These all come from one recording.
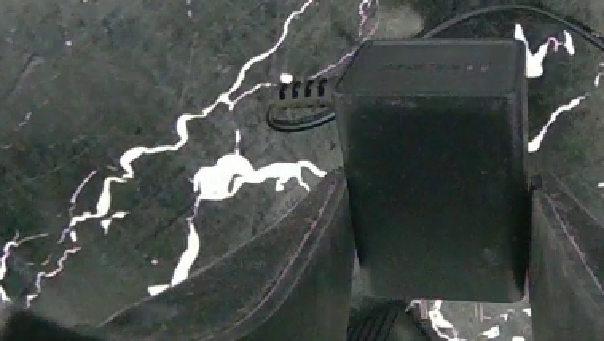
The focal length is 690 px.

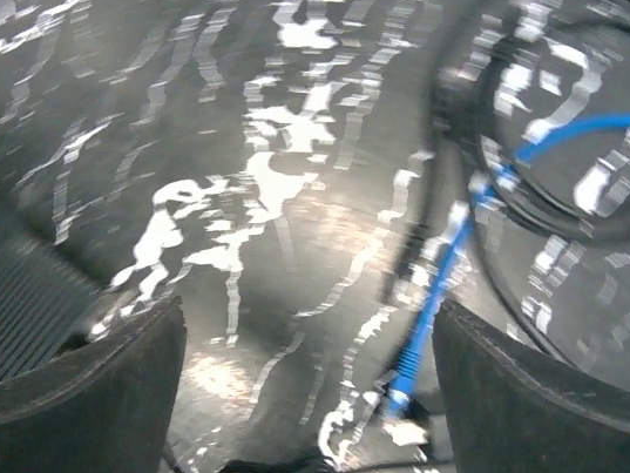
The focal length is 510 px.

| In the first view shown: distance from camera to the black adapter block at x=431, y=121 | 12 centimetres |
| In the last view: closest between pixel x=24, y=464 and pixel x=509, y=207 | pixel x=24, y=464 |
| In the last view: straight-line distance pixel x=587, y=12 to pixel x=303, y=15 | 16 centimetres |
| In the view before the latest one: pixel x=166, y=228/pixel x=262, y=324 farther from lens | pixel x=166, y=228 |
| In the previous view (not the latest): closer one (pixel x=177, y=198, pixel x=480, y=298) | pixel x=480, y=298 |
